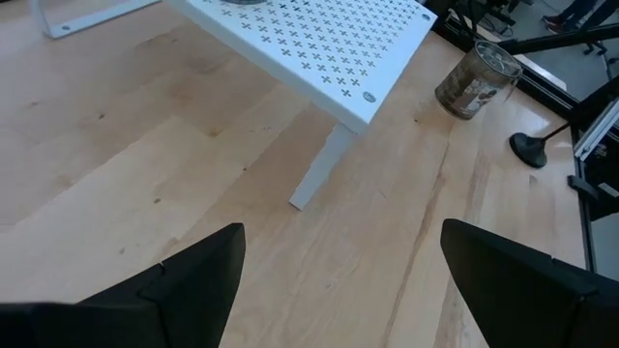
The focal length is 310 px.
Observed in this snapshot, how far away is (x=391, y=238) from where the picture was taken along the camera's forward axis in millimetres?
322

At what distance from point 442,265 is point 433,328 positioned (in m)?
0.067

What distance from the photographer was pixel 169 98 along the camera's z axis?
1.047 feet

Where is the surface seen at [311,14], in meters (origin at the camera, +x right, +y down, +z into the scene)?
(0.000, -0.125, 0.239)

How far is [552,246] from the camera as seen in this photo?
0.404 meters

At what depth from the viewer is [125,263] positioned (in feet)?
0.744

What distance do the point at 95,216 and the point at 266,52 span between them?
17.9 centimetres

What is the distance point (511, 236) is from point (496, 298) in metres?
0.371

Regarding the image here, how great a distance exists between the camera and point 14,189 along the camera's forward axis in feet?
0.747

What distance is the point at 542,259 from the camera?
0.073 meters

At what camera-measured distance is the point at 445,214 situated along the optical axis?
0.369m

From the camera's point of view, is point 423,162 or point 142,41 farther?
point 423,162

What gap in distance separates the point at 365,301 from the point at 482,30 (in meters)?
0.700

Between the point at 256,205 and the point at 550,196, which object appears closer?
the point at 256,205

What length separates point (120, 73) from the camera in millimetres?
315

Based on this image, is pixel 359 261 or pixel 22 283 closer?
pixel 22 283

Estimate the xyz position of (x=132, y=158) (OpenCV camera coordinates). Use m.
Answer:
(-0.156, -0.017, 0.272)
